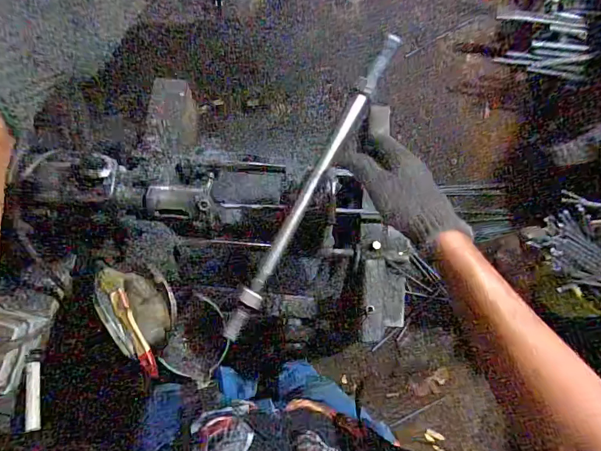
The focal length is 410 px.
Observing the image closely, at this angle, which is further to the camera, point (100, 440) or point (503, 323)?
point (100, 440)

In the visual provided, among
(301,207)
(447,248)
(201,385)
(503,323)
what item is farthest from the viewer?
(201,385)

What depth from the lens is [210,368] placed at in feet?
2.16

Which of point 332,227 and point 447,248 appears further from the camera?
point 332,227

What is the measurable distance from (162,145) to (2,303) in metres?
0.36

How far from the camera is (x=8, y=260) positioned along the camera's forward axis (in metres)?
0.66

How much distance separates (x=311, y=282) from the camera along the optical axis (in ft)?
2.26

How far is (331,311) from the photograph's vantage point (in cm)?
67.1

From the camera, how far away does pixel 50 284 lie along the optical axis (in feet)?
2.35

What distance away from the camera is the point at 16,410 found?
0.67 m

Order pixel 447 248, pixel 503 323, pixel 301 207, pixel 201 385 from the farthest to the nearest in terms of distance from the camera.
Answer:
pixel 201 385 > pixel 301 207 > pixel 447 248 > pixel 503 323

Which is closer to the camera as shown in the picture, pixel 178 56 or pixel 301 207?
pixel 301 207

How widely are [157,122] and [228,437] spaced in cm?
50.7

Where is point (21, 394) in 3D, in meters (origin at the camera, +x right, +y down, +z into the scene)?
(-0.462, 0.279, 0.681)

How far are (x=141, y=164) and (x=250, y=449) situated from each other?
470 millimetres

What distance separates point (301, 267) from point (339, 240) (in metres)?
0.08

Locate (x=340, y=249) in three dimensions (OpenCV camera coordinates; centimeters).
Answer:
(6.7, 4.1, 69.3)

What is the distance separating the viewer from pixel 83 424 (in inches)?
22.91

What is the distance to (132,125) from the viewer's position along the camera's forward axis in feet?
2.24

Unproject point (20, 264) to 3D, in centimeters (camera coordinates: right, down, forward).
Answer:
(-46.2, 6.5, 68.0)

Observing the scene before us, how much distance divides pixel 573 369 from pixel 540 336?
33 mm

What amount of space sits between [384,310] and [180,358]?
1.104 feet

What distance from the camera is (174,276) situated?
26.14 inches
